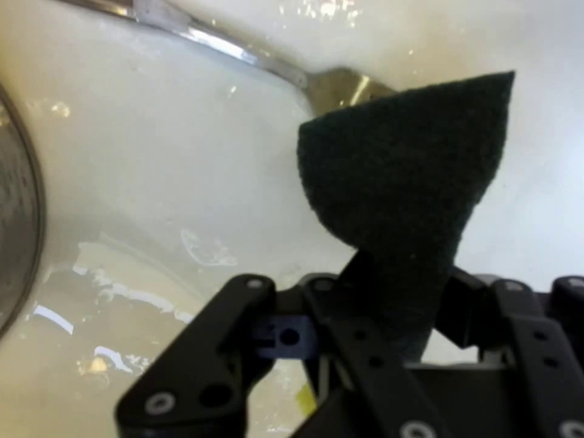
(1) distance camera the spot at (41, 250)
A rough figure will do. Reply in plain English.
Solution: From where the picture was taken, the spot at (41, 250) is about 8 inches away.
(2) What distance is the spot at (22, 326) from the camera at? A rough figure will do. Reply in plain English.
Solution: By my estimate, the spot at (22, 326) is 8 inches from the camera.
(3) Looking at this photo, is the spot at (415, 97) or the spot at (519, 191) farther from where the picture was taken? Reply in plain English.
Solution: In this photo, of the spot at (415, 97) and the spot at (519, 191), the more distant one is the spot at (519, 191).
